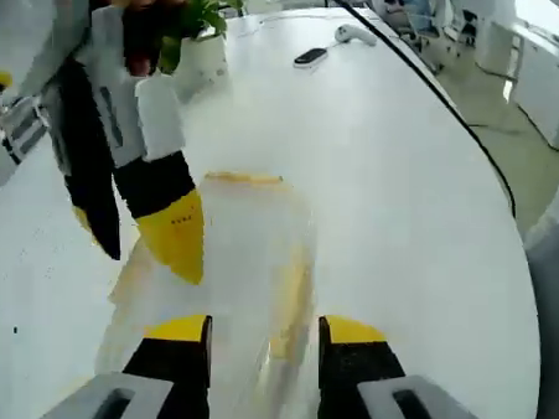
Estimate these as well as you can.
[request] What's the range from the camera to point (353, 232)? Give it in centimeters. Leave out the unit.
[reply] 23.7
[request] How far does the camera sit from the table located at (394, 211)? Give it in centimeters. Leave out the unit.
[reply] 24.4
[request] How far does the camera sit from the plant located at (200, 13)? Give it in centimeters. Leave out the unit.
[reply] 39.8
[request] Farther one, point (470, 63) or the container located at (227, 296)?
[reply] point (470, 63)
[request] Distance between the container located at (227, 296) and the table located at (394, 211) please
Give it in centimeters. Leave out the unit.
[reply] 17.7
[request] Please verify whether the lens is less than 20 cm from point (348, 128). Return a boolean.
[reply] False
